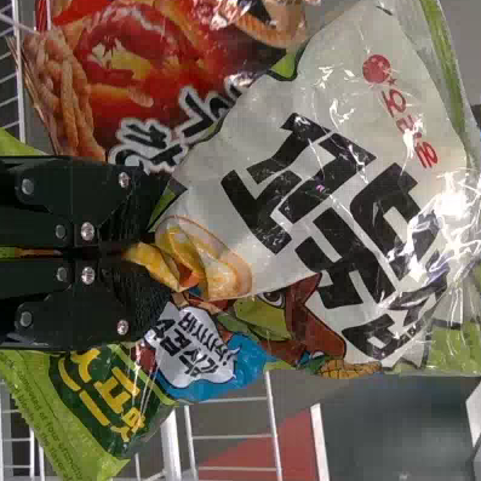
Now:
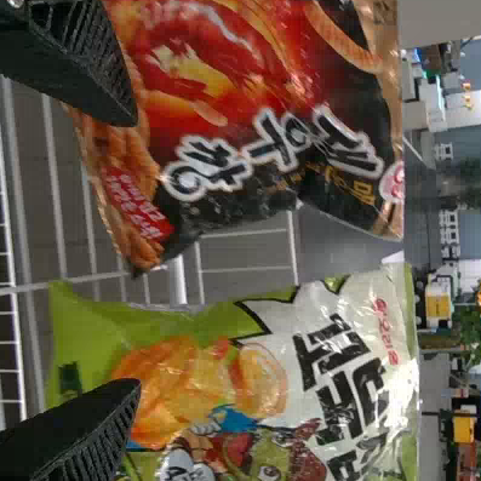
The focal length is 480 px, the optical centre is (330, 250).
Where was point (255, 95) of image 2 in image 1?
[173, 74]
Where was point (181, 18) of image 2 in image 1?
[112, 20]
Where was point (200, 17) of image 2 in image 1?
[126, 16]
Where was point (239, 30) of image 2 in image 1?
[153, 20]
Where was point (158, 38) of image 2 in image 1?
[95, 38]
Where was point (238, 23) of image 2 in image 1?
[152, 14]
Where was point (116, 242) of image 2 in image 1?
hidden
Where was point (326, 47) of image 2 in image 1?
[231, 26]
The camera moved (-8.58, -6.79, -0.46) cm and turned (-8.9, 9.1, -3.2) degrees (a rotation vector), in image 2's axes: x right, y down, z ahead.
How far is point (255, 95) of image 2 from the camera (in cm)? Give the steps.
Match in image 1: (173, 74)
Lens distortion: small
Without the rotation = (173, 74) rotated by (8.9, -9.1, 3.2) degrees = (81, -46)
Shift in x = 81 - 255 = -174 px
Pixels from centre = 81 - 330 = -249 px
Depth = (focal length * move right - pixels from centre * move ahead) / shift = (480 * (-8.58) - (-249) * (-0.46)) / (-174) = (-4118.4 - 114.54) / (-174) = -4232.94 / (-174) = 24.3 cm
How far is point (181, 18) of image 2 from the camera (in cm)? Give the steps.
Match in image 1: (112, 20)
Lens distortion: small
Without the rotation = (112, 20) rotated by (8.9, -9.1, 3.2) degrees = (1, -126)
Shift in x = 1 - 181 = -180 px
Pixels from centre = 1 - 330 = -329 px
Depth = (focal length * move right - pixels from centre * move ahead) / shift = (480 * (-8.58) - (-329) * (-0.46)) / (-180) = (-4118.4 - 151.34) / (-180) = -4269.74 / (-180) = 23.7 cm
